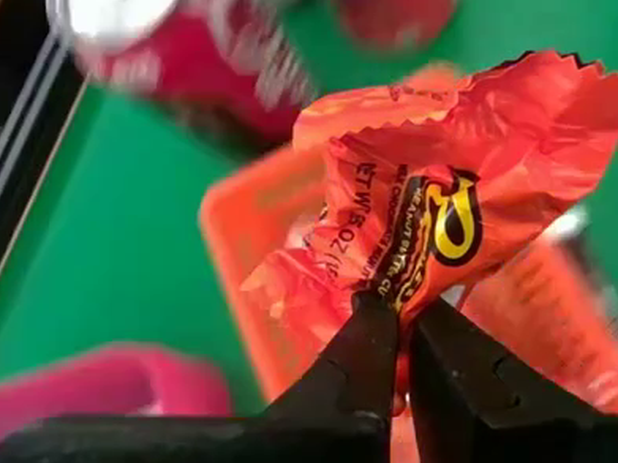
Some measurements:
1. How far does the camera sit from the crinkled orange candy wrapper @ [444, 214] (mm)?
Maybe 88mm.
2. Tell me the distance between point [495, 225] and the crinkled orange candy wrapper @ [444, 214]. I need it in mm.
roughly 9mm
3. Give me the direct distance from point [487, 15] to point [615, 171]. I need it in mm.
About 100mm apart.
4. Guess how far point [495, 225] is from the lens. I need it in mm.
Estimated at 87mm.
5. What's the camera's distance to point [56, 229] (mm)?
Its depth is about 309mm.
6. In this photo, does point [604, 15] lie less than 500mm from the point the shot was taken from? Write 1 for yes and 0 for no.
1
